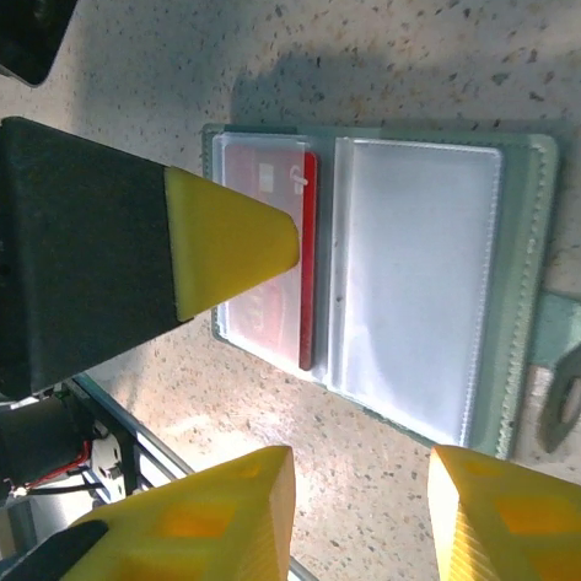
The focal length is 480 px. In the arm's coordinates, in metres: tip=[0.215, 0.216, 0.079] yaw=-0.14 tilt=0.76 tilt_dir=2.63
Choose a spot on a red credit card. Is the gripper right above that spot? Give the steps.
Red credit card: at (272, 317)
Going straight down, the gripper lands at: (506, 376)
Gap right in the image ≈ -0.101 m
Gap up in the image ≈ 0.001 m
Image right, in the arm's axes = (cos(yaw), sin(yaw)) = (cos(-0.14), sin(-0.14)) = (0.990, -0.140)
Image up, in the arm's axes = (-sin(yaw), cos(yaw)) = (0.140, 0.990)
Move = gap right · image right + gap up · image up = -0.101 · (0.990, -0.140) + 0.001 · (0.140, 0.990) = (-0.100, 0.015) m
New position = tip + move = (0.215, 0.216) + (-0.100, 0.015) = (0.115, 0.231) m
Distance to move = √((-0.100)² + 0.015²) = 0.101 m
Lined up (within 0.02 m)? 0.101 ≥ 0.02, so no
